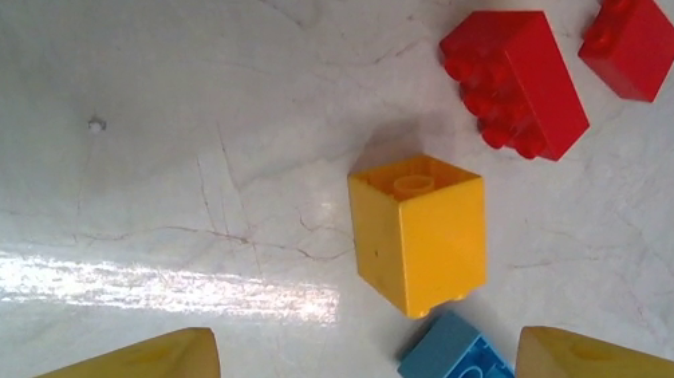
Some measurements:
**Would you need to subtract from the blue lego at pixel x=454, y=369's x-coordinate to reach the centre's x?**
Yes.

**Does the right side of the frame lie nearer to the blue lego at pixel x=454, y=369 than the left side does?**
Yes.

